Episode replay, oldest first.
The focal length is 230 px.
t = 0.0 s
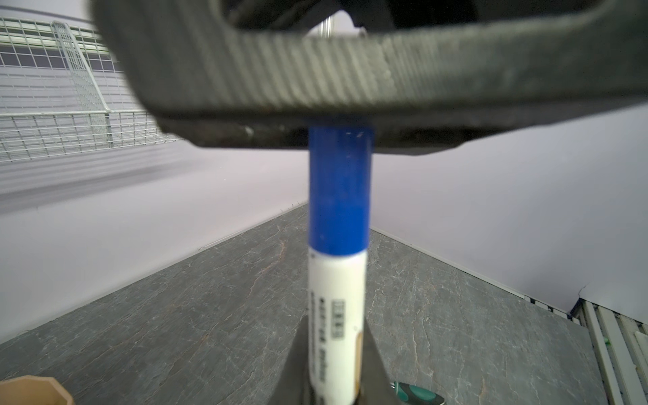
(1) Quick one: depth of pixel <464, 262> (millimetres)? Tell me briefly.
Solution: I'd say 592 mm.
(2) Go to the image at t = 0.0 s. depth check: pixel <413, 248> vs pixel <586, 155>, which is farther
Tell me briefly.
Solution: Probably pixel <413, 248>.
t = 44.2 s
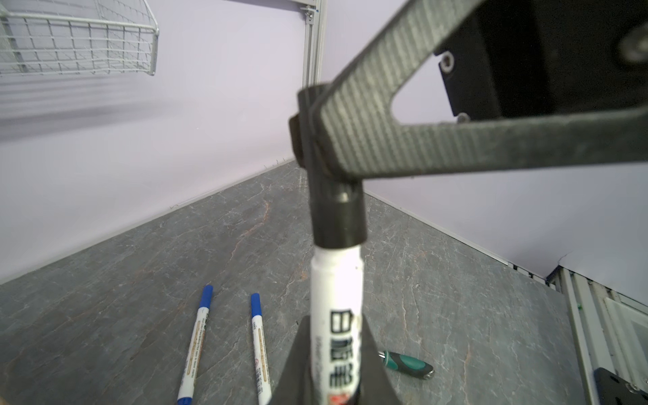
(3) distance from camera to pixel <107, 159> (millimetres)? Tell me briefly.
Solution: Roughly 387 mm.
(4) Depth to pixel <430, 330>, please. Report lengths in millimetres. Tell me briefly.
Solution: 345 mm.
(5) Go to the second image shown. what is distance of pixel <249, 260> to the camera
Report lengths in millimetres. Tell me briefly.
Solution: I'd estimate 404 mm.
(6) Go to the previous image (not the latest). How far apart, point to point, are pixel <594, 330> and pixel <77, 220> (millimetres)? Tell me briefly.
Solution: ~935 mm
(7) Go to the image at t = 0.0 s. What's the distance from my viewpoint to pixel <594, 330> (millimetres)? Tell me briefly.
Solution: I'd say 417 mm.
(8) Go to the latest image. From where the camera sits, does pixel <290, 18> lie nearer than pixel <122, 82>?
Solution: no
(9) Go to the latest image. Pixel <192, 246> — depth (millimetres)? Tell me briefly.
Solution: 408 mm, roughly.
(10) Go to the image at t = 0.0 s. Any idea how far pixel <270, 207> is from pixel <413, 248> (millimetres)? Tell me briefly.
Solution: Somewhere around 427 mm.
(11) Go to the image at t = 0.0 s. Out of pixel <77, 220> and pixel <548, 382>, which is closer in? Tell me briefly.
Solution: Pixel <548, 382>, it seems.
